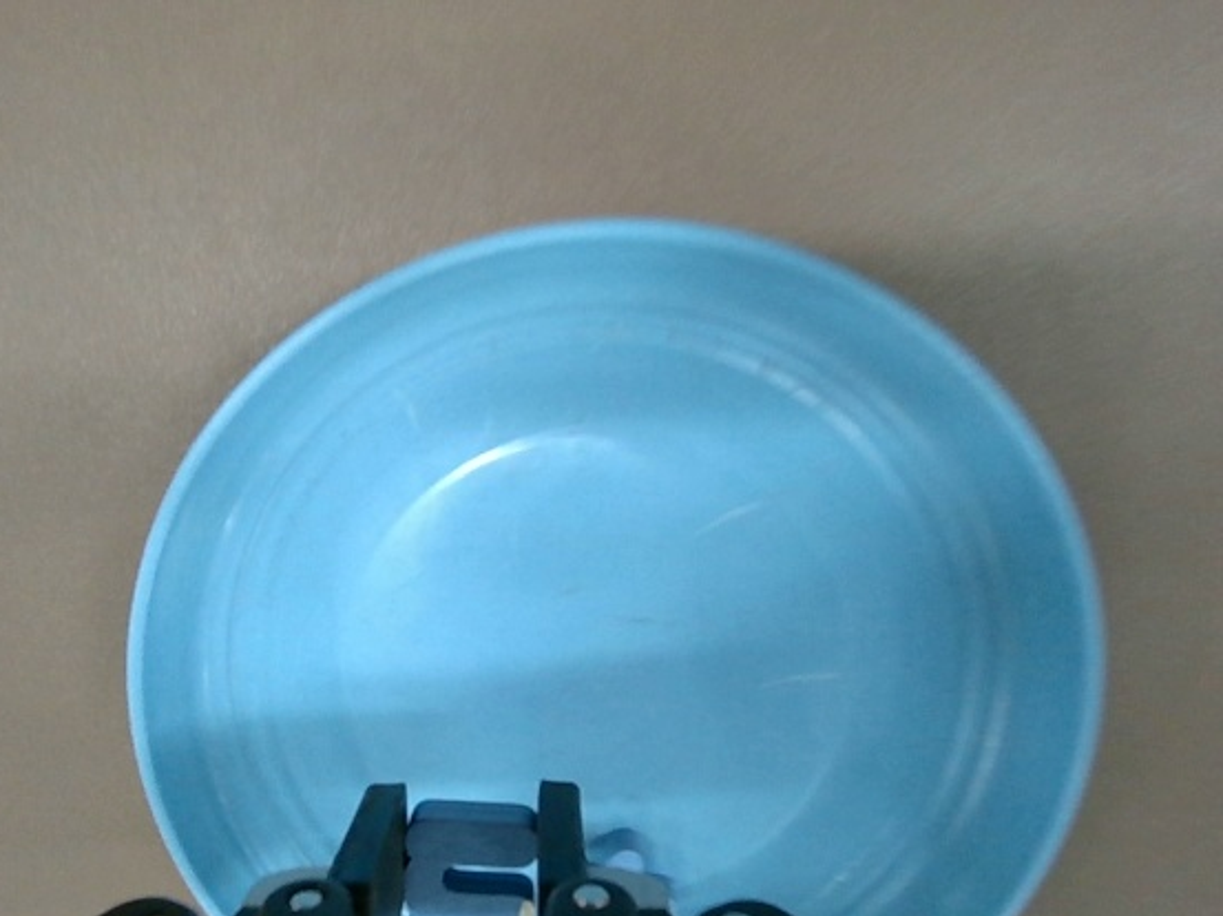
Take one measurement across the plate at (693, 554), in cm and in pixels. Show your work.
Real size ≈ 19.0 cm
Edges: (152, 535), (1102, 651)
Size in pixels = √((1102 − 152)² + (651 − 535)²) = 957 px
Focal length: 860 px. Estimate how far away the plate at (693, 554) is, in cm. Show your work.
Distance = focal length × real size ÷ size in pixels = 860 × 19.0 ÷ 957 = 17.1 cm
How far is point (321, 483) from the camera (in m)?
0.183
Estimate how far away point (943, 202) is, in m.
0.174
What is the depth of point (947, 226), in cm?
17.5
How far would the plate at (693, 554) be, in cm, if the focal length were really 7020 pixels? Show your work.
Distance = focal length × real size ÷ size in pixels = 7020 × 19.0 ÷ 957 = 139.4 cm
